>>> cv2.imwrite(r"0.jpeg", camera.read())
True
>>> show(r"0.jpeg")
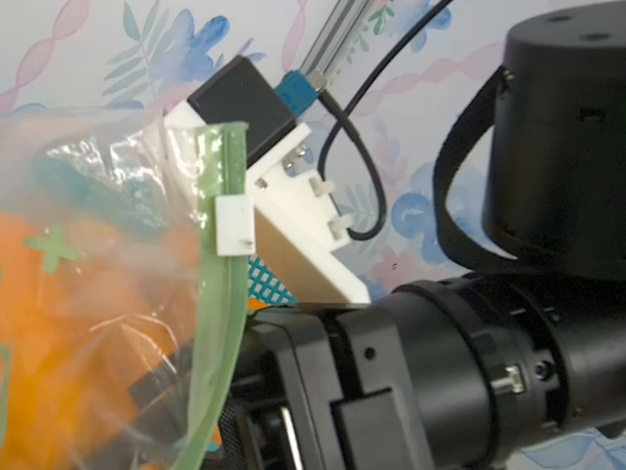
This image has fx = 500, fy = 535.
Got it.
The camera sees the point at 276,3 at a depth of 67.4 centimeters.
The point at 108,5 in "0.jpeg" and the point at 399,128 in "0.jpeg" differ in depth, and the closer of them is the point at 108,5 in "0.jpeg".
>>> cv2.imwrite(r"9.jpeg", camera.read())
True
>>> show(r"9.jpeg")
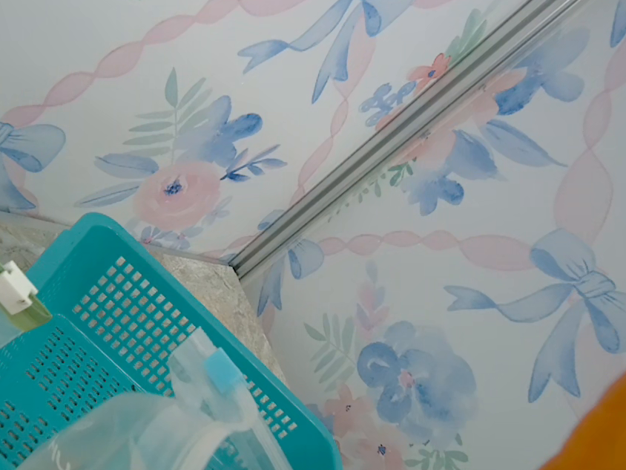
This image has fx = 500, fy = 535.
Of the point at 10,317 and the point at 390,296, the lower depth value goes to the point at 10,317.
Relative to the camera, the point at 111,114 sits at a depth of 48.8 centimeters.
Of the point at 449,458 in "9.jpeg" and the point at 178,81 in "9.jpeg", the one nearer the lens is the point at 178,81 in "9.jpeg".
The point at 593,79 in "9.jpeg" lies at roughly 72.6 centimeters from the camera.
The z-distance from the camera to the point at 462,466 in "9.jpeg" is 70.7 centimeters.
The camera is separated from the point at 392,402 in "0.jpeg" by 13.5 centimeters.
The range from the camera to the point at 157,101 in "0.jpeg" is 61.3 centimeters.
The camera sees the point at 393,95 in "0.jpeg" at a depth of 79.2 centimeters.
